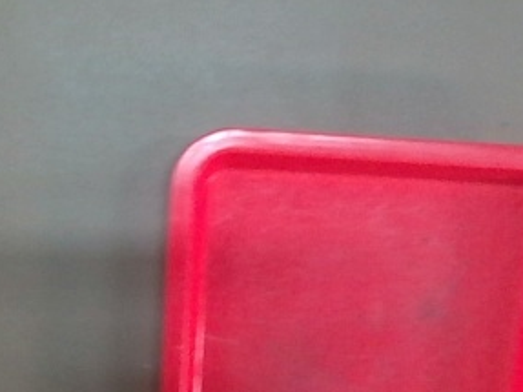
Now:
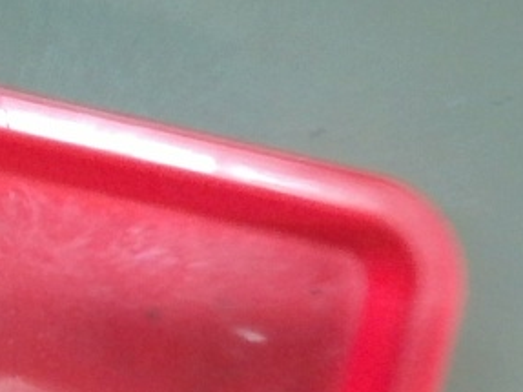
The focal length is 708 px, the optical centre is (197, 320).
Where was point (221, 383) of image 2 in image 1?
[463, 272]
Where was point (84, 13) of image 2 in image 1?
[372, 81]
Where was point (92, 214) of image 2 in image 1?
[386, 190]
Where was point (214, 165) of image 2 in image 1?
[461, 157]
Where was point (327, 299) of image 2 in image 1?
[517, 218]
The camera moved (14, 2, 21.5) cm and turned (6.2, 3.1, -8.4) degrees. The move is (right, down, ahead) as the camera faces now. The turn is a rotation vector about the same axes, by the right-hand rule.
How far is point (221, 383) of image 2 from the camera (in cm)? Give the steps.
Match in image 1: (463, 272)
Lens distortion: small
Without the rotation = (463, 272) rotated by (-6.2, -3.1, 8.4) degrees = (419, 385)
Disparity in x = 419 - 221 = 198 px
Pixels from centre = 419 - 197 = 222 px
Depth = (focal length × move right - pixels from centre × move ahead) / disparity = (708 × 14 - 222 × 21.5) / 198 = (9912 - 4773) / 198 = 5139 / 198 = 26.0 cm
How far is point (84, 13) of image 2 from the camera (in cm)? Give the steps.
Match in image 1: (372, 81)
Lens distortion: small
Without the rotation = (372, 81) rotated by (-6.2, -3.1, 8.4) degrees = (354, 190)
Disparity in x = 354 - 84 = 270 px
Pixels from centre = 354 - 197 = 157 px
Depth = (focal length × move right - pixels from centre × move ahead) / disparity = (708 × 14 - 157 × 21.5) / 270 = (9912 - 3375.5) / 270 = 6536.5 / 270 = 24.2 cm
